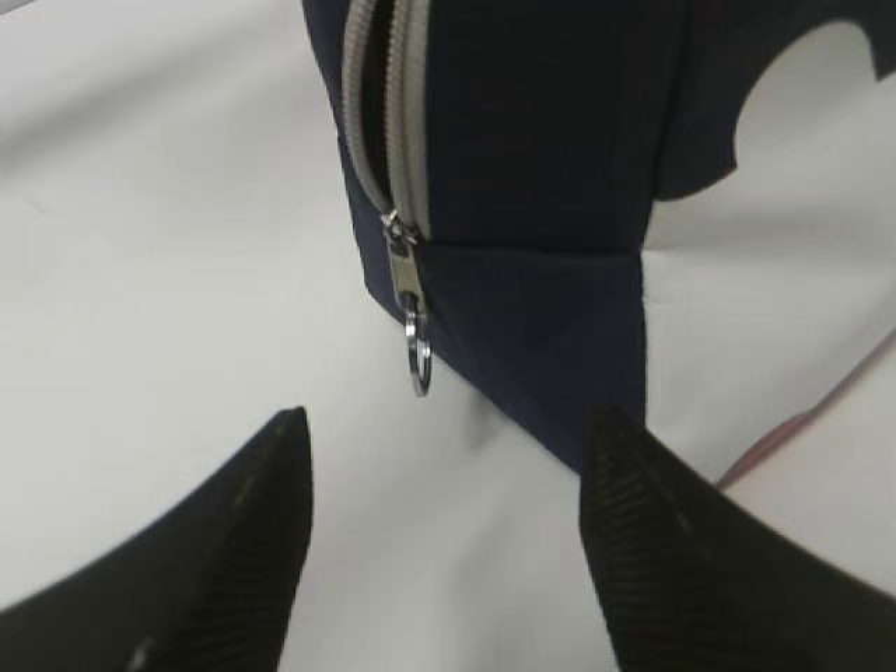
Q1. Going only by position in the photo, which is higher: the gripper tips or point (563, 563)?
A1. the gripper tips

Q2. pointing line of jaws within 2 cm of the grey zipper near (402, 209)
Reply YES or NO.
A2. NO

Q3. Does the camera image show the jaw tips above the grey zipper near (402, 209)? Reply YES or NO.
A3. NO

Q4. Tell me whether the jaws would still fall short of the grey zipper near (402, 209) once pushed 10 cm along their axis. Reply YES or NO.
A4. NO

